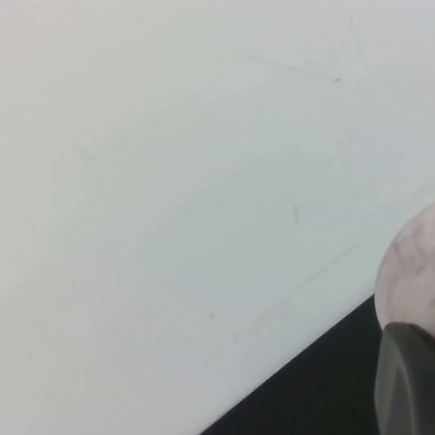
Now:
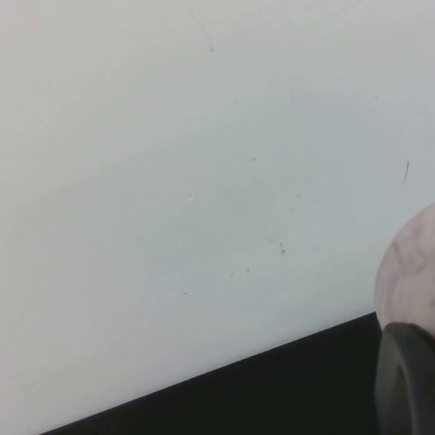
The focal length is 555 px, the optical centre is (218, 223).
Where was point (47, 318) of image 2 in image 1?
out of view
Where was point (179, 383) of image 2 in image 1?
out of view
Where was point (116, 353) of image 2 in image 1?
out of view
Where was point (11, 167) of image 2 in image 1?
out of view
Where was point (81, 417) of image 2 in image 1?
out of view
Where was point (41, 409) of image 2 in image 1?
out of view
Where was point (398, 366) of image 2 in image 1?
on the gripper
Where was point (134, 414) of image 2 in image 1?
out of view
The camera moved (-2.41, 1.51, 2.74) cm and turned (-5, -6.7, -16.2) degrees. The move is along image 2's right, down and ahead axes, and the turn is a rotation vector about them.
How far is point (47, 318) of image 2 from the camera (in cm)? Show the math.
In image 1: out of view, so can't triangulate
Depth by eye ≈ 53.5 cm
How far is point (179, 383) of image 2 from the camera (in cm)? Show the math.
In image 1: out of view, so can't triangulate
Depth by eye ≈ 61.8 cm
